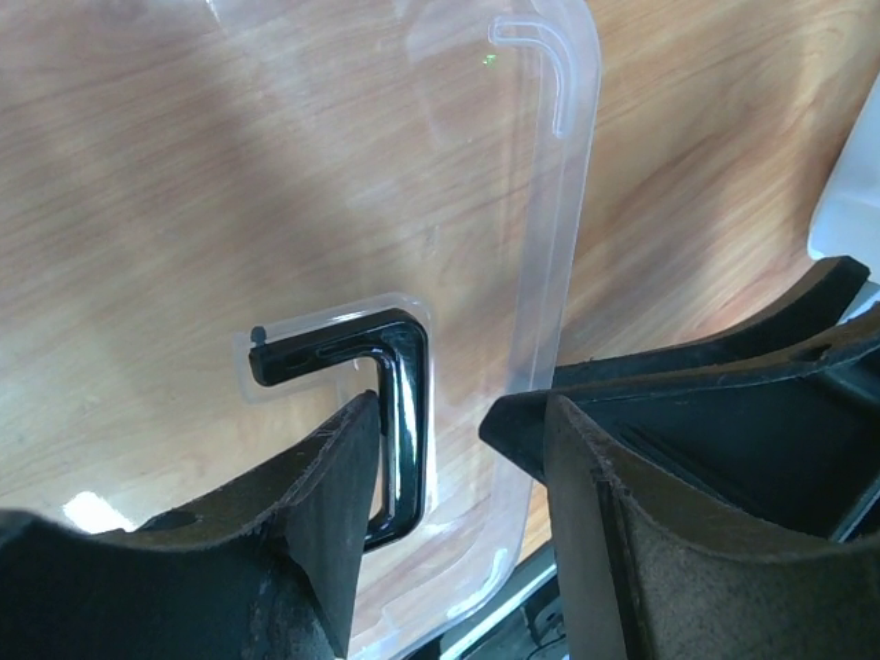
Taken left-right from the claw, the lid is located 2 inches to the left.
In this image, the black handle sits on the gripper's left.
